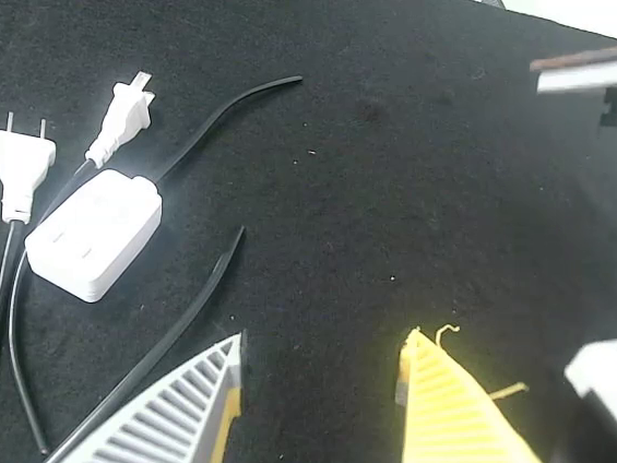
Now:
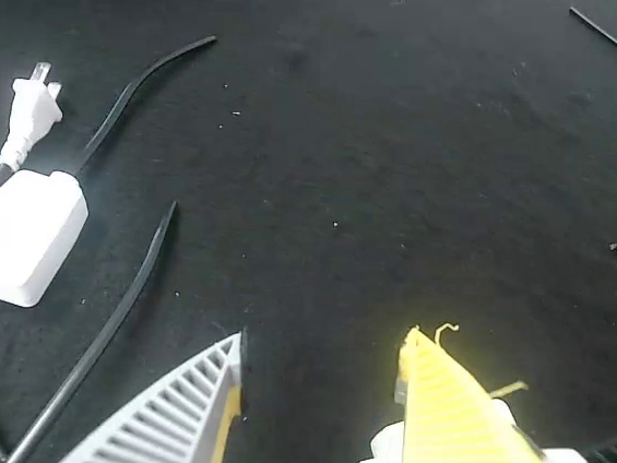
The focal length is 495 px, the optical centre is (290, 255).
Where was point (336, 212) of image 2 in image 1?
[395, 266]
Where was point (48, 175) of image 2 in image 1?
[131, 178]
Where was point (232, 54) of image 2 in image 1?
[314, 96]
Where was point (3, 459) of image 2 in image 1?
[44, 451]
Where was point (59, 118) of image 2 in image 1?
[146, 125]
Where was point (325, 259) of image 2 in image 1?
[378, 311]
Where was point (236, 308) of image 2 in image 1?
[286, 343]
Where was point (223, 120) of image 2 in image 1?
[298, 157]
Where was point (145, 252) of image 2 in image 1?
[208, 270]
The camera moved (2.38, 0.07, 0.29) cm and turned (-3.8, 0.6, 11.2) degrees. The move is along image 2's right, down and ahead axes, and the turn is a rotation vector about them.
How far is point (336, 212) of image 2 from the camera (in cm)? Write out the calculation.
Same point in image 1: (395, 266)
Lens distortion: small
With the camera's turn undone = (395, 266) rotated by (3.8, -0.6, -11.2) degrees = (387, 213)
Parallax in x = 387 - 336 = 51 px
Pixels from centre = 387 - 290 = 97 px
Depth = (focal length * move right - pixels from centre * move ahead) / parallax = (495 * 2.38 - 97 * 0.29) / 51 = (1178.1 - 28.13) / 51 = 1149.97 / 51 = 22.5 cm
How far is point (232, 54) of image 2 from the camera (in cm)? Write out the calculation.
Same point in image 1: (314, 96)
Lens distortion: small
With the camera's turn undone = (314, 96) rotated by (3.8, -0.6, -11.2) degrees = (274, 58)
Parallax in x = 274 - 232 = 42 px
Pixels from centre = 274 - 290 = -16 px
Depth = (focal length * move right - pixels from centre * move ahead) / parallax = (495 * 2.38 - (-16) * 0.29) / 42 = (1178.1 - (-4.64)) / 42 = 1182.74 / 42 = 28.2 cm
